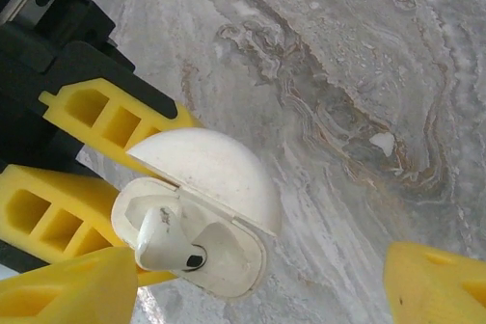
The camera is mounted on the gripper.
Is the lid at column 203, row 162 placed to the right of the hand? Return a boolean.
False

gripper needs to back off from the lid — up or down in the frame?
Down.

